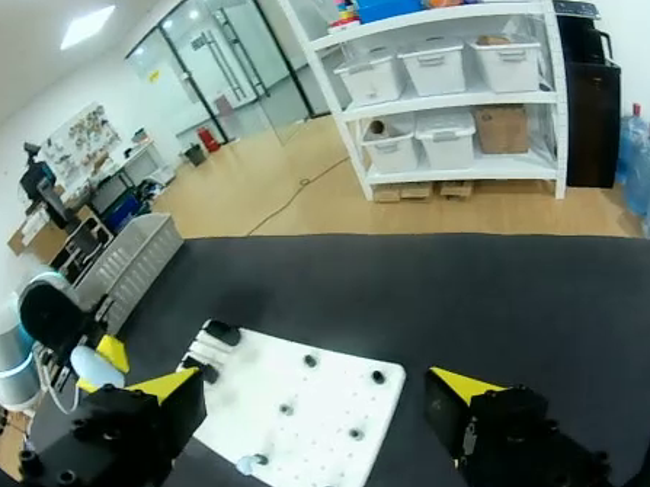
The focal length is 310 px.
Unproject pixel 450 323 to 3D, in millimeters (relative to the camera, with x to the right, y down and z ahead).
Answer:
(130, 81, 293)

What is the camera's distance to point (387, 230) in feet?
5.292

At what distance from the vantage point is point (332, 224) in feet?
6.005

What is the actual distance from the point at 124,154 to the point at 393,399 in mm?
4531

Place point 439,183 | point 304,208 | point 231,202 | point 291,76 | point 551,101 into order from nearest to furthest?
point 551,101
point 439,183
point 304,208
point 231,202
point 291,76

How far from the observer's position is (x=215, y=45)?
311.2cm

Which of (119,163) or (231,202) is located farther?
(119,163)

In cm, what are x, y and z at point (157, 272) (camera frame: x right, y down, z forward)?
(-37.8, 6.0, 62.1)

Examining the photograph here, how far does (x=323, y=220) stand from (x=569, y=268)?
1.656 meters

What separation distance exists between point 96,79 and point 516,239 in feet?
15.684

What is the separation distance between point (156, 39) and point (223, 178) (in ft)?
7.775

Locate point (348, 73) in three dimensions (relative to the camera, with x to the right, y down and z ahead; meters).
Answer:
(0.112, -0.840, 1.347)

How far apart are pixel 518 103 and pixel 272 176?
6.700 feet

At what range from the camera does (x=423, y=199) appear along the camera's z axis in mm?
1679

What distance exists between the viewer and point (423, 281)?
1.138 ft

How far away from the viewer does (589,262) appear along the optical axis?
0.262 meters

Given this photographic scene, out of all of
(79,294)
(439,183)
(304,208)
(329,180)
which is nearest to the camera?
(79,294)

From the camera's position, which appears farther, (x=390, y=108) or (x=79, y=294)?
(x=390, y=108)

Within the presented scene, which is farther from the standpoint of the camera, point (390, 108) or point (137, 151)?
point (137, 151)

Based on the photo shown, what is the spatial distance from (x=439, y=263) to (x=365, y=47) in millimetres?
1744

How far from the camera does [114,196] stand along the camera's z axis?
3237 mm

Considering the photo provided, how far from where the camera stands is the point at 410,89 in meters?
1.388

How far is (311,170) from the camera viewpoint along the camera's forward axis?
245.9 centimetres
